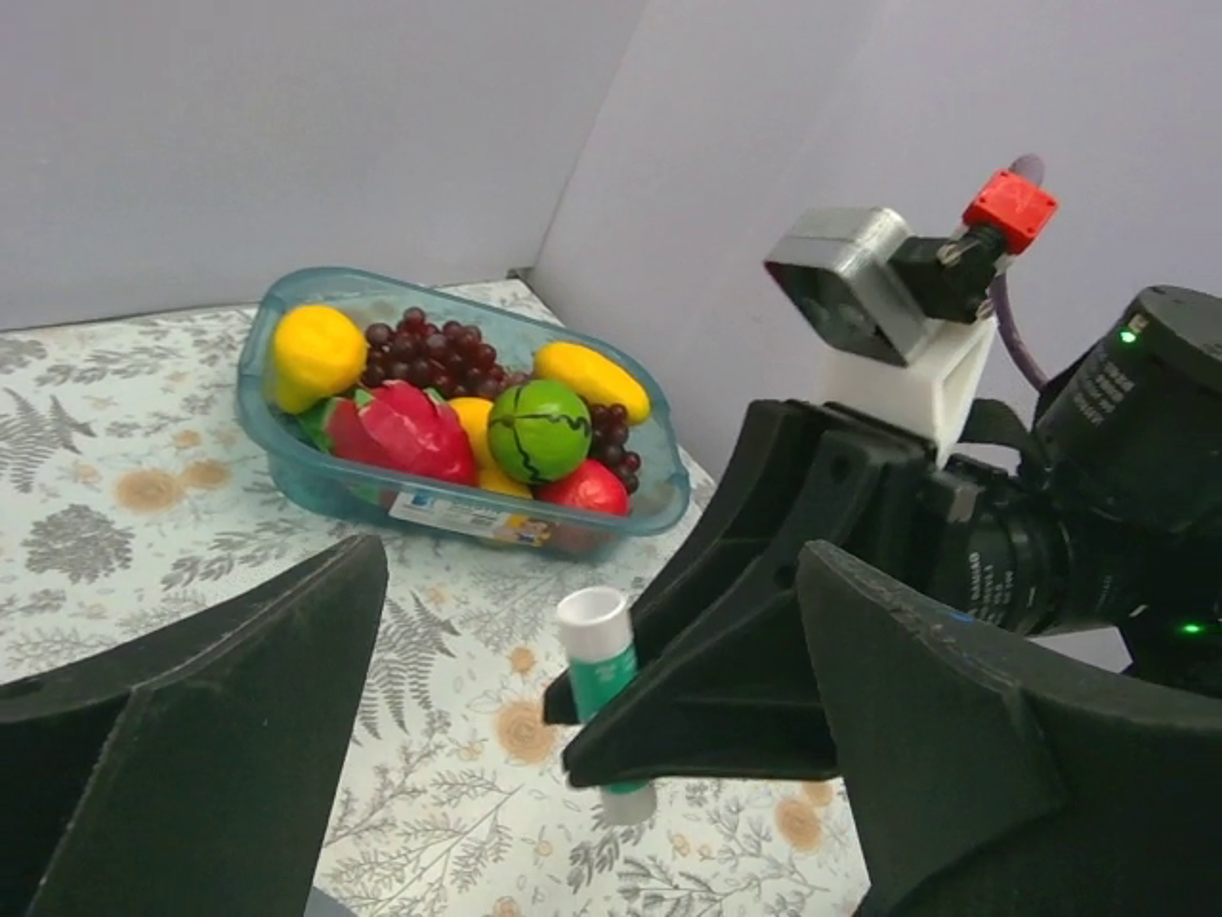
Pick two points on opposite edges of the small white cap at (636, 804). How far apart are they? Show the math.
Actual size ~ 1.6 cm
Endpoints: (604, 809), (655, 802)
Size in pixels = sqrt((655 - 604)**2 + (809 - 802)**2) = 51 px
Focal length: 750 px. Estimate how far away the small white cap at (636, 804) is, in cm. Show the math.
Distance = focal length * actual size / size in pixels = 750 * 1.6 / 51 = 23.5 cm
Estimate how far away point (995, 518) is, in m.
0.229
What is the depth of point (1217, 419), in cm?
19.7
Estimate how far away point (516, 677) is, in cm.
54.5
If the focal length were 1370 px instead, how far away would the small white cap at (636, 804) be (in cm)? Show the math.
Distance = focal length * actual size / size in pixels = 1370 * 1.6 / 51 = 43.0 cm
